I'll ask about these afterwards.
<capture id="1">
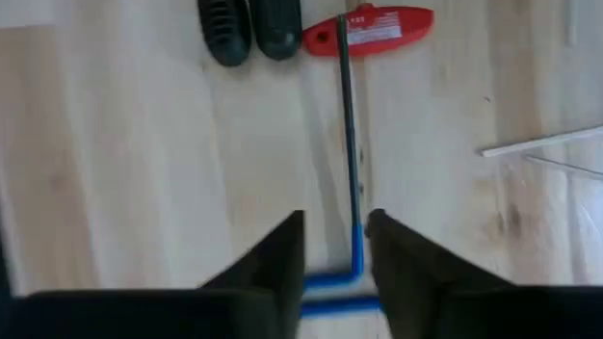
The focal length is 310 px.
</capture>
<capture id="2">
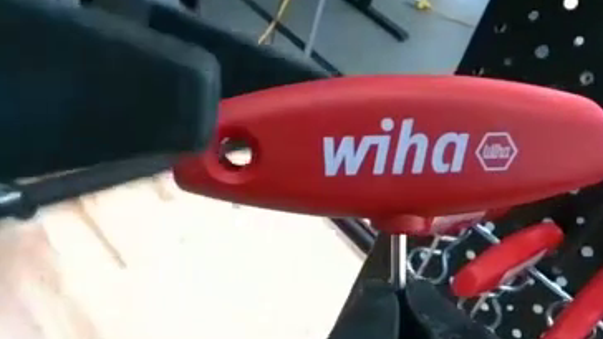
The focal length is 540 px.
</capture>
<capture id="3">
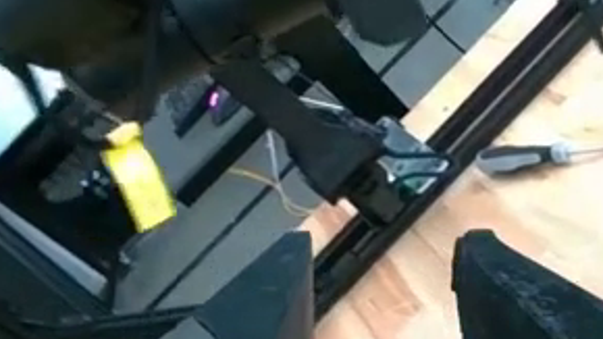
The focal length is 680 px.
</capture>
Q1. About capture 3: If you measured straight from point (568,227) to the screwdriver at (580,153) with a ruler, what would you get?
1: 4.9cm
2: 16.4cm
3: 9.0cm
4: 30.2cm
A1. 3

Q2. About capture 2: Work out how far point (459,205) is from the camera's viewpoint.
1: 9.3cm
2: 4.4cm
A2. 1

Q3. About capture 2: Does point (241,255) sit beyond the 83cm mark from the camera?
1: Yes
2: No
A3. 2

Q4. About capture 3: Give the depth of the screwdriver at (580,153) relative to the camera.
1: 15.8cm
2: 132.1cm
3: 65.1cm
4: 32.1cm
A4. 3

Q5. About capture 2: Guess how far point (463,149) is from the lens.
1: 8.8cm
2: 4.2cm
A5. 1

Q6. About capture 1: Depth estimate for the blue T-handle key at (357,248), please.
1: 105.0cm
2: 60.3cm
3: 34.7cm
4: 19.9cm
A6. 4

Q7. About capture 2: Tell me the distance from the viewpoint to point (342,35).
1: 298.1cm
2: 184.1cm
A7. 1

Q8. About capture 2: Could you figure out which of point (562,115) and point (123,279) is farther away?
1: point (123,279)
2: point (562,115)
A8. 1

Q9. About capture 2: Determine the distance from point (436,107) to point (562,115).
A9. 2.2cm

